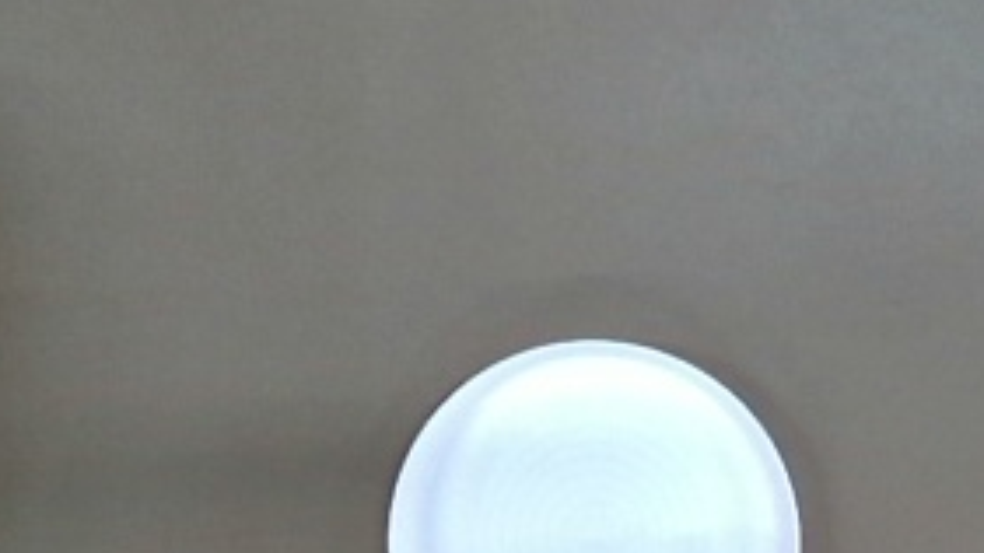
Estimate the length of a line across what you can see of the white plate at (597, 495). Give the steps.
Real span ≈ 18.3 cm
Opposite edges: (390, 542), (796, 542)
Apparent span = 796 - 390 = 406 px
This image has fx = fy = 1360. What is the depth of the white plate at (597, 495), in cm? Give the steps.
Distance = focal length · real span / apparent span = 1360 · 18.3 / 406 = 61.3 cm
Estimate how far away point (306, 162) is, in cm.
61.2
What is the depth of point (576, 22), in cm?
60.7
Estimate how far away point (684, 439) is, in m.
0.616
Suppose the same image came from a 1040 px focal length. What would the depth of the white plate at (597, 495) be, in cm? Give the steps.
Distance = focal length · real span / apparent span = 1040 · 18.3 / 406 = 46.9 cm
